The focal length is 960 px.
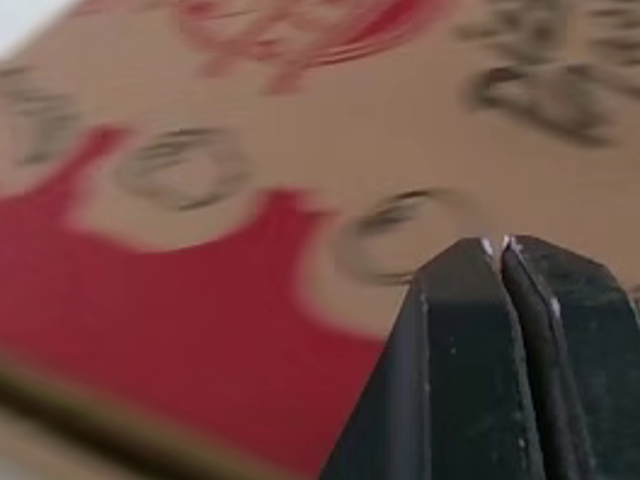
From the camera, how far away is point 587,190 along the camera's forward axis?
0.558 ft

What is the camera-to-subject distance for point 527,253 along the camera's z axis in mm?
84

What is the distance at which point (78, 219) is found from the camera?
182 millimetres

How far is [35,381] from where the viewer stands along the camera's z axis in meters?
0.161

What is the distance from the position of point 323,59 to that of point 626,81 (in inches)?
2.55

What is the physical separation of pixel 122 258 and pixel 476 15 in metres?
0.096

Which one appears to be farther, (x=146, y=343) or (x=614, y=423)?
(x=146, y=343)

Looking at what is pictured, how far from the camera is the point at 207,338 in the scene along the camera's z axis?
158 millimetres

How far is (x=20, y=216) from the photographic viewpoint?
0.185m

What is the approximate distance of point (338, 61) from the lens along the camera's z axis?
20.6cm

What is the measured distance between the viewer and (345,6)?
22.1 cm

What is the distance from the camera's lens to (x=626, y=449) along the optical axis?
62 mm

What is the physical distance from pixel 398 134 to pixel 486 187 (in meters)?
0.023

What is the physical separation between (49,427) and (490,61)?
0.111 metres

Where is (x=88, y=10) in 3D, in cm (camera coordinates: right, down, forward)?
(-5.5, -5.5, 23.2)

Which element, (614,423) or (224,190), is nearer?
(614,423)

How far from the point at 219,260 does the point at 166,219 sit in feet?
0.051

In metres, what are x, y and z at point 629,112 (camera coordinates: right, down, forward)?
(0.061, -0.025, 0.183)

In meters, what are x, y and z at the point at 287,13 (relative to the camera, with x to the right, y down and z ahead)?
(-0.007, -0.053, 0.221)
